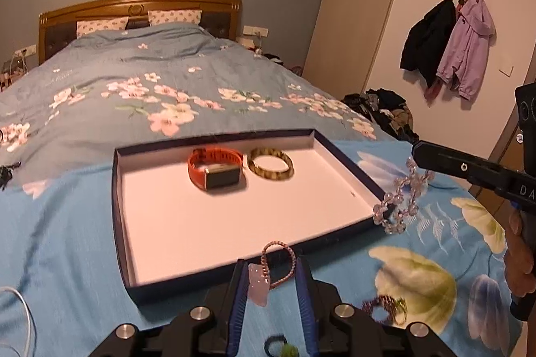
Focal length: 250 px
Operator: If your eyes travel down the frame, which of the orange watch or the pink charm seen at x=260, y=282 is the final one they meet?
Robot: The pink charm
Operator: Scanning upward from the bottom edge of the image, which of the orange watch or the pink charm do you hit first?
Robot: The pink charm
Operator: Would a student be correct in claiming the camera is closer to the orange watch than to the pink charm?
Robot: No
